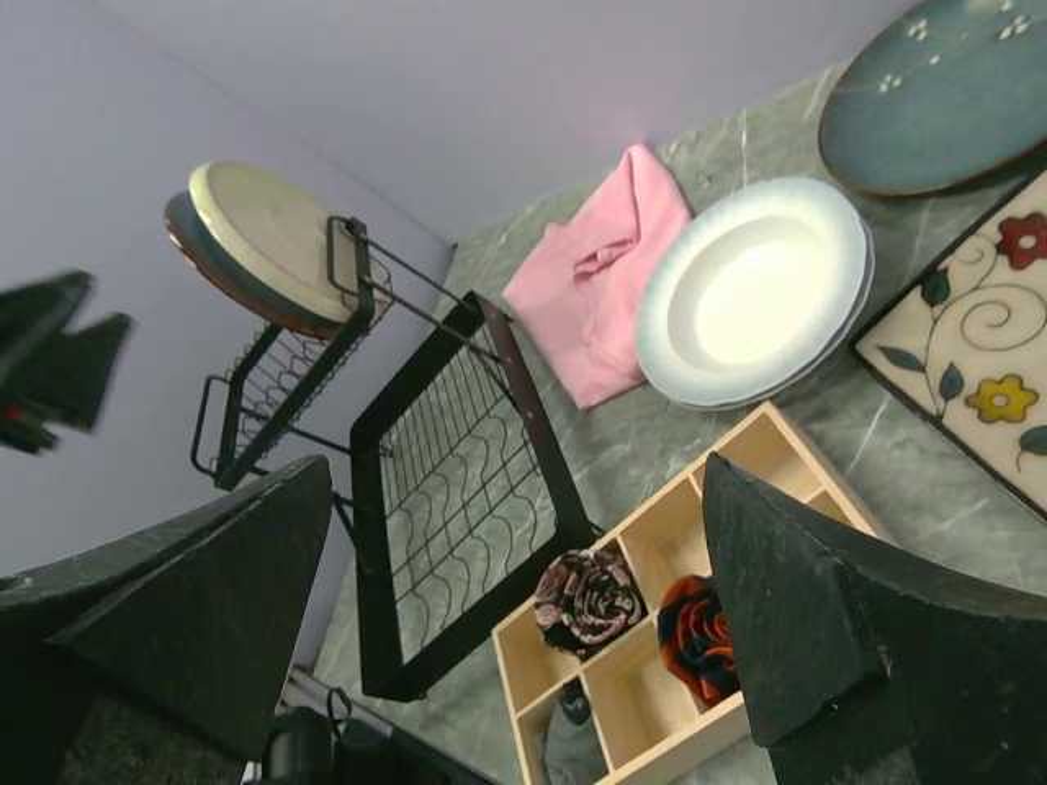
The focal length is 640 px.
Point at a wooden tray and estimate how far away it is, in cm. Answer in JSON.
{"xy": [651, 723], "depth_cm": 46.7}
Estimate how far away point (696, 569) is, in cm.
49.9
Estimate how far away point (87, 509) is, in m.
0.743
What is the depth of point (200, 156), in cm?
87.5
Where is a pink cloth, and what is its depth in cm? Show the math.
Pixel: (576, 290)
Opposite edges: (542, 354), (689, 213)
Size in the image = √((689 - 542)² + (354 - 213)²) = 204 px
Actual size ≈ 22.6 cm
Distance = focal length · actual size / size in the image = 640 · 22.6 / 204 = 70.9 cm
